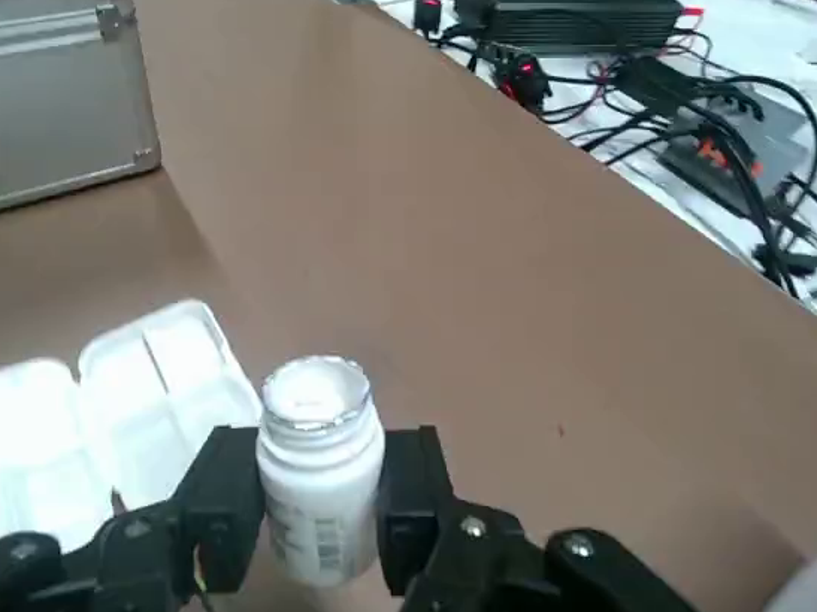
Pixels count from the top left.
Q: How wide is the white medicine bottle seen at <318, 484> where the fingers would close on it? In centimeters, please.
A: roughly 2.5 centimeters
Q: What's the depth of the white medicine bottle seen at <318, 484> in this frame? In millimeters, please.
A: It's 116 millimeters away.
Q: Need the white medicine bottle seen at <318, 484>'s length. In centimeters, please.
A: Approximately 5.3 centimeters.
